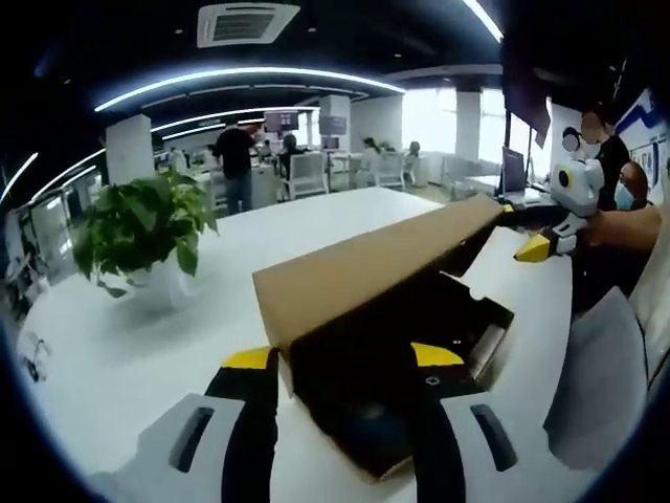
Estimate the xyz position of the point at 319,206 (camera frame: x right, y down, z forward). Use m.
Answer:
(-0.105, -0.194, 0.989)

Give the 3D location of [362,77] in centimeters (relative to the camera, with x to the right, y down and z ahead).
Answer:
(44.2, -387.1, 384.6)

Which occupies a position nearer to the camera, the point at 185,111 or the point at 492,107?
the point at 492,107

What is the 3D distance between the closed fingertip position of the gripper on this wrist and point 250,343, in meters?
0.278

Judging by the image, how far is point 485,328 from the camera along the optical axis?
0.266m

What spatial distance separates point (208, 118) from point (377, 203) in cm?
632.6

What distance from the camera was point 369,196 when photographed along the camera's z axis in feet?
3.736

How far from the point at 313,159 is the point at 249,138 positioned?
864 mm

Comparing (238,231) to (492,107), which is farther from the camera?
(492,107)

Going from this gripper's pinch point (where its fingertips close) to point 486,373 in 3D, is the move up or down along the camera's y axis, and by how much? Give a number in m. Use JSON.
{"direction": "down", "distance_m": 0.143}

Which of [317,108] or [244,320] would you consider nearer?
[244,320]

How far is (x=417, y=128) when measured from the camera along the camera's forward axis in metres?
4.822

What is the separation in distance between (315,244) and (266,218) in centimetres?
33.7

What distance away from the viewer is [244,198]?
102.14 inches

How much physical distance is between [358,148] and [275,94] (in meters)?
3.091

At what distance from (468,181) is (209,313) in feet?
8.806

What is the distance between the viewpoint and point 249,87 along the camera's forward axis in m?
3.732

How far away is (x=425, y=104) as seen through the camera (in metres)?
4.402

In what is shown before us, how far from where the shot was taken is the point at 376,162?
3.007 m

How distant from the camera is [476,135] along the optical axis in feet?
12.380

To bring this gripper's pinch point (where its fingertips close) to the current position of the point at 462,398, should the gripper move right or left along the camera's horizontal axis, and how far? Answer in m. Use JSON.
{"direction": "right", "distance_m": 0.048}

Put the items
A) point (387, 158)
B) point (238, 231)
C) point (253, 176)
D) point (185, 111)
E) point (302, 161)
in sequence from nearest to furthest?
1. point (238, 231)
2. point (302, 161)
3. point (253, 176)
4. point (387, 158)
5. point (185, 111)

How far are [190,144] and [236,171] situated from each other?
4249 mm

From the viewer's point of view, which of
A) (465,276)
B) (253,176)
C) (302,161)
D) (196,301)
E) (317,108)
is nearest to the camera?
(196,301)

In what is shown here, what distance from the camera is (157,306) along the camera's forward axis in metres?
0.356

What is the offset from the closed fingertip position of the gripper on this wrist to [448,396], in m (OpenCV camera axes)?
(0.043, 0.006, -0.060)

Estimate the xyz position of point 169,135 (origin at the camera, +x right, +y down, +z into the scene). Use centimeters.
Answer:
(-488.9, -320.1, 413.5)
